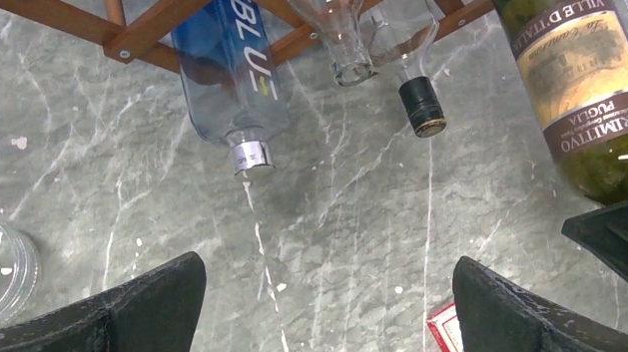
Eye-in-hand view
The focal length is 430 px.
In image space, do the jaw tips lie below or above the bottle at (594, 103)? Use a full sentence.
In the frame, the jaw tips are below the bottle at (594, 103).

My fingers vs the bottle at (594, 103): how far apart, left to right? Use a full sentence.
The lateral offset of the bottle at (594, 103) from the gripper fingertips is 6.6 inches right.

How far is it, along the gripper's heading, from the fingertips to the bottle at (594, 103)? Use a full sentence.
In the pointing direction, the distance still to close between the jaws and the bottle at (594, 103) is 6.0 inches.

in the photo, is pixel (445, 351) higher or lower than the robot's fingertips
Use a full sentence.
Pixel (445, 351) is lower in the photo.

